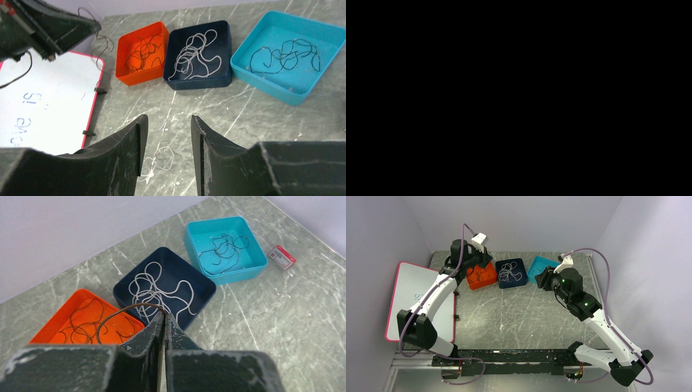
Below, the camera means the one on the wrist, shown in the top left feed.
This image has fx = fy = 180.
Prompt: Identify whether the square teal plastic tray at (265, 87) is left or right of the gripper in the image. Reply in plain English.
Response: Compared with the jaws, the square teal plastic tray at (265, 87) is off to the right.

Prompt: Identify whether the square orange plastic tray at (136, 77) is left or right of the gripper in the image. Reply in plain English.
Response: Compared with the jaws, the square orange plastic tray at (136, 77) is off to the left.

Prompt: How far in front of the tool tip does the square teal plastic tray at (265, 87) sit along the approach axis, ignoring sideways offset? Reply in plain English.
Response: The remaining forward travel before the fingers are even with the square teal plastic tray at (265, 87) is 20 cm.

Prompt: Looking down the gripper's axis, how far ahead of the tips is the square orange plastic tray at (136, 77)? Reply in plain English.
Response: For the fingertips to be even with the square orange plastic tray at (136, 77), the arm must advance 34 cm.

